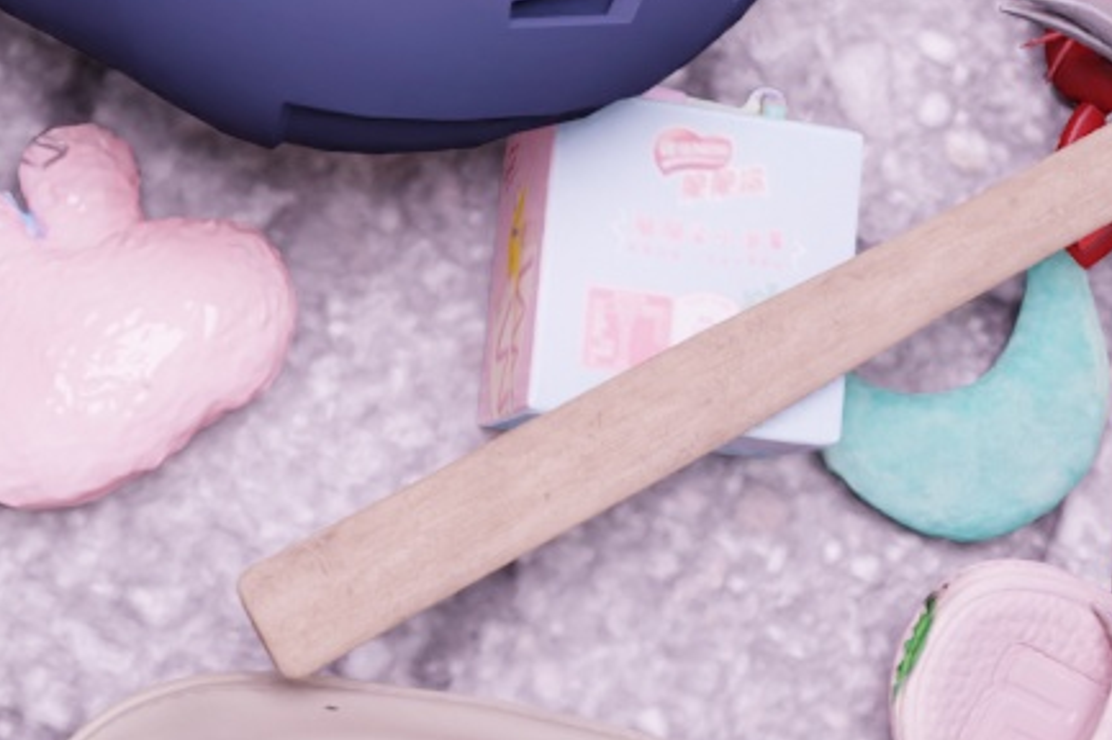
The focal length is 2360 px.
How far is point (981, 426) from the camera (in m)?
0.732
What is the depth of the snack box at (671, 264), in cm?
70.0
